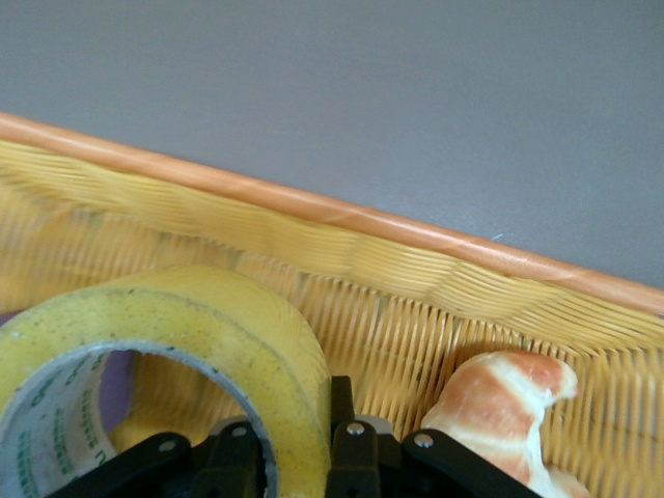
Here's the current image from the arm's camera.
Q: How far back from the lens is the surface at (278, 136), in metres?
A: Roughly 0.237 meters.
Q: Locate the croissant and estimate the distance from the camera (metres).
A: (498, 407), 0.190 meters
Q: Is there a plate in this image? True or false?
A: false
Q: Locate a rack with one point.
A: The camera can't see the rack from here.
